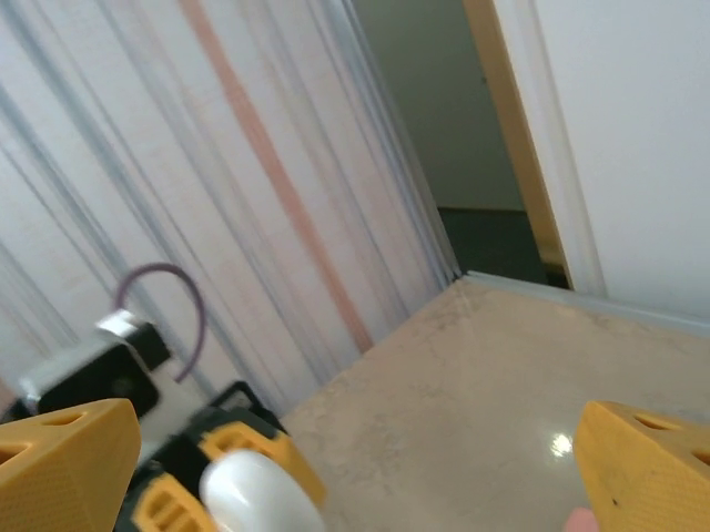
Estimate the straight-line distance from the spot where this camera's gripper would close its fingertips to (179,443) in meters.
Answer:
0.150

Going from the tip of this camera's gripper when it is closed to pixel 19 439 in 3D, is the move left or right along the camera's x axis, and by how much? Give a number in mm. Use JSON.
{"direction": "left", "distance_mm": 57}

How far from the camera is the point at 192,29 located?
68.2 cm

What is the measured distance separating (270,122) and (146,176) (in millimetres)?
224

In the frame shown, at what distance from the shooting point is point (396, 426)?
0.636m

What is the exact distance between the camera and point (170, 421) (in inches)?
8.78

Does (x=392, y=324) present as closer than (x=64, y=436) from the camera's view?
No

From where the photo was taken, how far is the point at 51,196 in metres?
0.624

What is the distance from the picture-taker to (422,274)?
962mm

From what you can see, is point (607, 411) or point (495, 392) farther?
point (495, 392)

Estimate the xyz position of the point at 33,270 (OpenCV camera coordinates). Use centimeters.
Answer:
(-46.0, 1.1, 62.6)

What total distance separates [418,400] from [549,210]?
404mm

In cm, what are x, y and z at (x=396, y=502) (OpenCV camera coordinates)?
(5.3, 28.9, 52.5)

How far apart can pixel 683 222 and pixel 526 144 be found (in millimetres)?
255

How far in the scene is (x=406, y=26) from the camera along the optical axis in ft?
9.156

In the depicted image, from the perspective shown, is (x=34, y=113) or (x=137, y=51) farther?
(x=137, y=51)

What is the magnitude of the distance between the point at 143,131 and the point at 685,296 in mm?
860

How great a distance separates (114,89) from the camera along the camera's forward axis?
644mm

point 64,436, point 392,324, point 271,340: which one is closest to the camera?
point 64,436

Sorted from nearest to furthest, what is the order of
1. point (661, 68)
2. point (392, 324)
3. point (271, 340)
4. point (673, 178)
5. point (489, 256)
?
point (661, 68) < point (673, 178) < point (271, 340) < point (392, 324) < point (489, 256)

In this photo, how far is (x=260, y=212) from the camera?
0.774m

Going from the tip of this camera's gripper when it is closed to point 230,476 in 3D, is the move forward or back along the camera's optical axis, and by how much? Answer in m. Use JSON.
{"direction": "forward", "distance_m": 0.056}

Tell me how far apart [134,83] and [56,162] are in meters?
0.163

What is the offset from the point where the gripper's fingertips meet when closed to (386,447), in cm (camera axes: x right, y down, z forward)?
(4.7, 22.3, 51.5)

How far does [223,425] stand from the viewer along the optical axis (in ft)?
0.671

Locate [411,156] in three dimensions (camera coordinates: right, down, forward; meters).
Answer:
(0.118, -0.214, 0.879)

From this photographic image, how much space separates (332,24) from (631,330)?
701 millimetres
